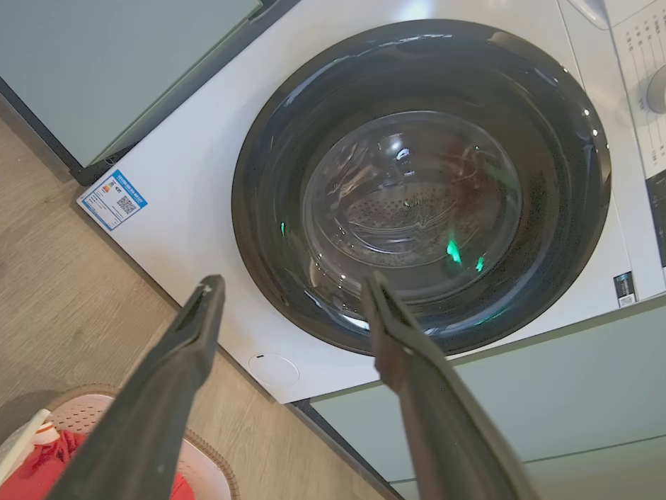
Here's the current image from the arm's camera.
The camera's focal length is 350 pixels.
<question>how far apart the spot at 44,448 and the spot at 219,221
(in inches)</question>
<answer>My estimate is 14.0 inches.</answer>
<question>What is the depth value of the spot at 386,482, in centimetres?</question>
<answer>Roughly 103.5 centimetres.</answer>
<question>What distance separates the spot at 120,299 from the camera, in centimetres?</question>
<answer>Roughly 57.9 centimetres from the viewpoint.</answer>
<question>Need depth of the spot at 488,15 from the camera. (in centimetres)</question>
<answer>Depth: 35.9 centimetres.</answer>
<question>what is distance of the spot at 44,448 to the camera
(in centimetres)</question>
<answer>36.4 centimetres from the camera.</answer>
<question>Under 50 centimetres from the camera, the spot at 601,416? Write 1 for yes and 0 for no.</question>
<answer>0</answer>
